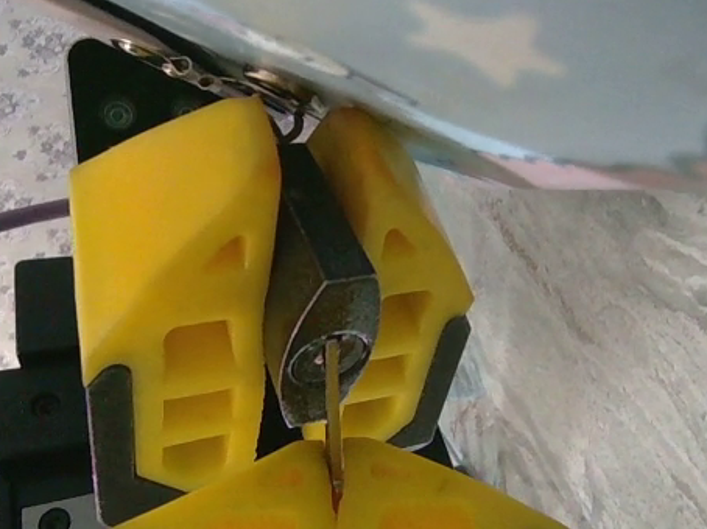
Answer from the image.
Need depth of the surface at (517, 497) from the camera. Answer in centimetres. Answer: 38.1 cm.
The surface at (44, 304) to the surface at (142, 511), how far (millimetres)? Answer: 58 mm
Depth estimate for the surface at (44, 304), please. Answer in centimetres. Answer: 13.4 cm from the camera.
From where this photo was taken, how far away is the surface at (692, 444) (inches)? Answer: Somewhere near 7.7 in.
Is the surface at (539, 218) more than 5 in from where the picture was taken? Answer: Yes
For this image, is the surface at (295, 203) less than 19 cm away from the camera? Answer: Yes
